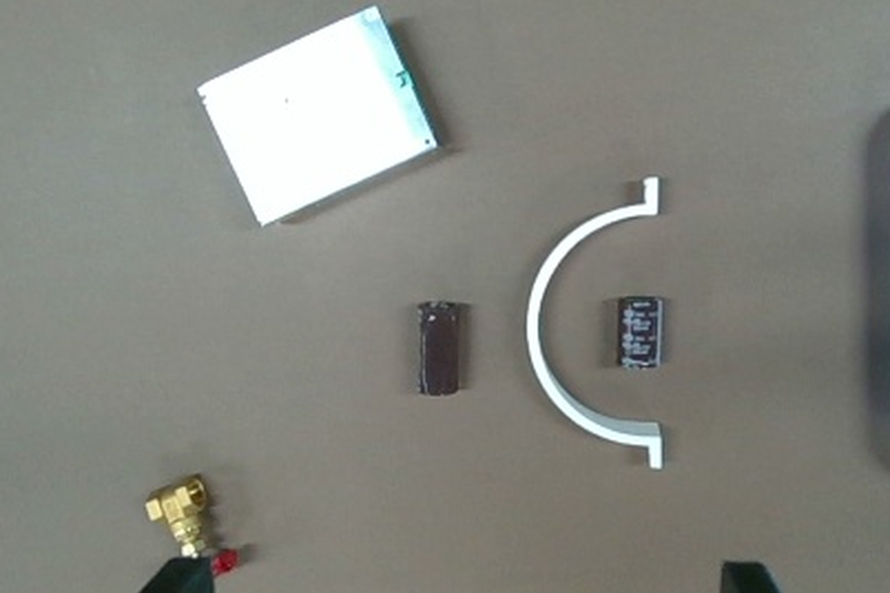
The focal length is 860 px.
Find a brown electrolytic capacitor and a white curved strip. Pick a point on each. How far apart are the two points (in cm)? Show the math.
Brown electrolytic capacitor: at (441, 317), depth ≈ 58.6 cm
White curved strip: at (643, 434), depth ≈ 59.7 cm
Gap in the image plane ≈ 16.1 cm
Depth gap = 59.7 - 58.6 = 1.1 cm
Straight-line distance = sqrt(gap in the image plane^2 + depth gap^2) = sqrt(16.1^2 + 1.1^2) = 16.1 cm
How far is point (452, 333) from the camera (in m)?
0.589
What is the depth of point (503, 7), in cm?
58.4
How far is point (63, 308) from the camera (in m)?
0.617
